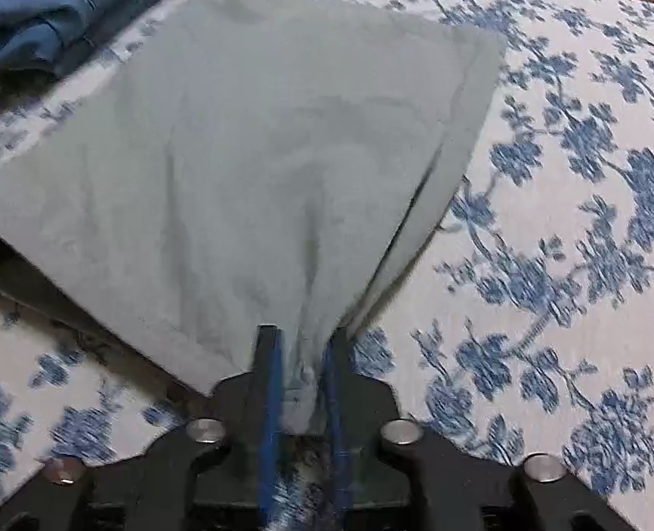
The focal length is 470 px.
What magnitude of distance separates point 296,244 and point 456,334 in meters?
0.063

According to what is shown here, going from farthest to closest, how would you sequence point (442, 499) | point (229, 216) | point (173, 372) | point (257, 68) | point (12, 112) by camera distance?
point (12, 112), point (257, 68), point (229, 216), point (173, 372), point (442, 499)

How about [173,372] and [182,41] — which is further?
[182,41]

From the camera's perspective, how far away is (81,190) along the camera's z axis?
18.5 centimetres

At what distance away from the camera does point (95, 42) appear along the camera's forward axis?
1.012 ft

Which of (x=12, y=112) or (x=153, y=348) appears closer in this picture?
(x=153, y=348)

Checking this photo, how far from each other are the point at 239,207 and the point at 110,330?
0.067m

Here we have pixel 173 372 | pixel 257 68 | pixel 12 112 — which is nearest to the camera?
pixel 173 372

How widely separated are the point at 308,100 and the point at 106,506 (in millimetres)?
194

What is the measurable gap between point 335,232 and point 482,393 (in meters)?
0.074

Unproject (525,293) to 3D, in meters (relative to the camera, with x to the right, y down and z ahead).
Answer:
(0.070, 0.011, 0.155)

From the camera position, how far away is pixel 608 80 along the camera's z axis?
9.11 inches

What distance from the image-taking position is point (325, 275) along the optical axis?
0.513 ft

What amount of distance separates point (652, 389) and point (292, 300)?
0.128 metres

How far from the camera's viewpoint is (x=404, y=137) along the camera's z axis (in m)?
0.197

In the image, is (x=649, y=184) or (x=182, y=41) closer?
(x=649, y=184)

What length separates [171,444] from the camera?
75 millimetres

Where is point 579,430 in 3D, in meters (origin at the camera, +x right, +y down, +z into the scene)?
(0.077, 0.052, 0.123)

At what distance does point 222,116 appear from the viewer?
210 millimetres

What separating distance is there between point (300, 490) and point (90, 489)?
7.0cm

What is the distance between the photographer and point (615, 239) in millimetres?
164

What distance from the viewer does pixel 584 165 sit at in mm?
191

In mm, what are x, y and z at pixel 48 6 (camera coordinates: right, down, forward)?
(-198, -181, 253)
